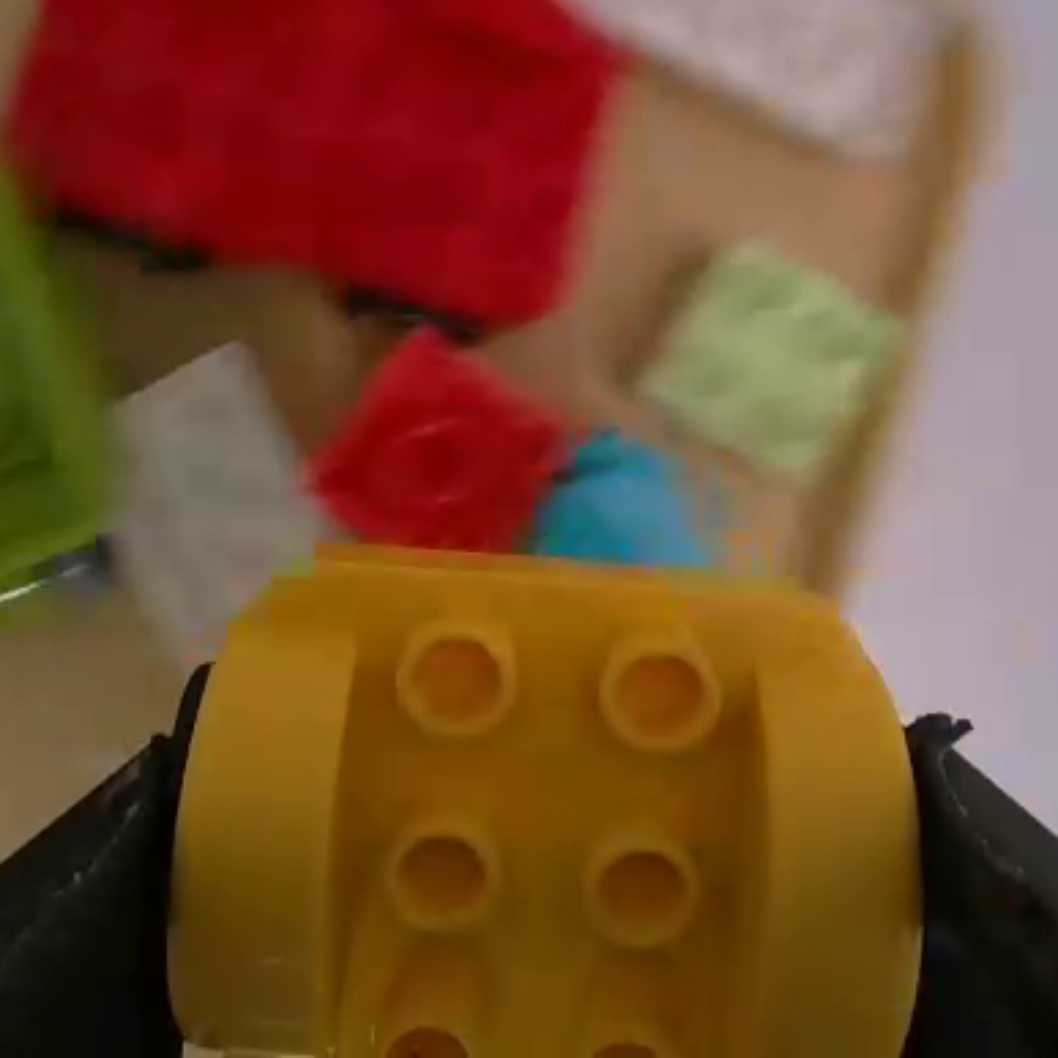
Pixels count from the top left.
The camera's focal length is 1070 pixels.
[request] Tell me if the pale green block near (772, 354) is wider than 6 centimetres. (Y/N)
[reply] N
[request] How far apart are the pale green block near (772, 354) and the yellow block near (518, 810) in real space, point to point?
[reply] 11.0 centimetres
